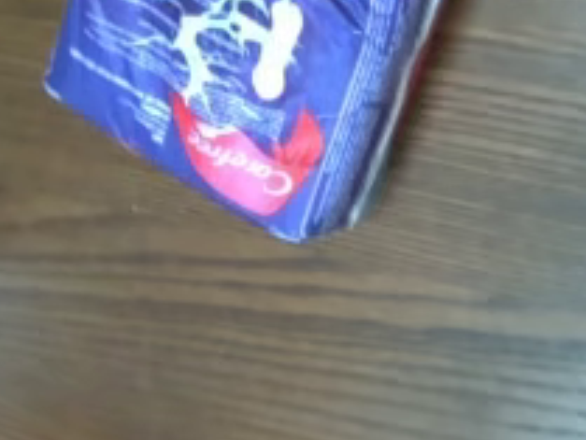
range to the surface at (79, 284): 43.4 cm
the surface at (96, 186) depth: 41.3 cm
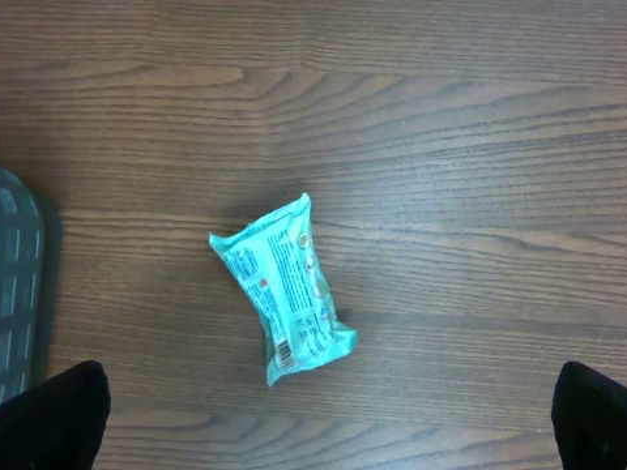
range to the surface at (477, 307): 33.9 cm
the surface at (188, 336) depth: 34.9 cm
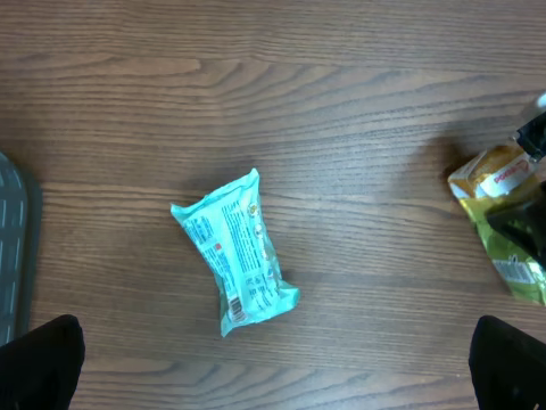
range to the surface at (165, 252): 34.5 cm
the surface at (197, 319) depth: 34.5 cm
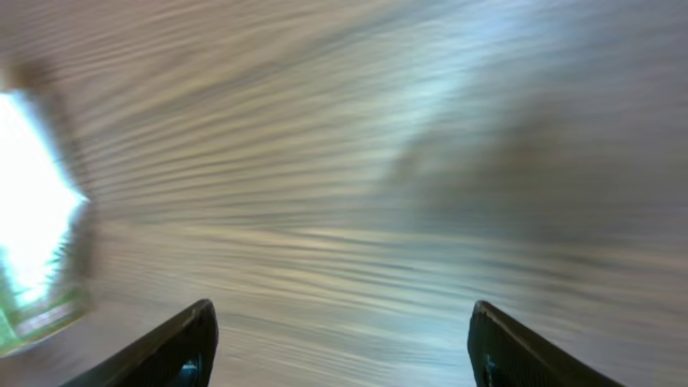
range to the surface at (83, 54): 26.6 cm
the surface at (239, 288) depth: 26.5 cm
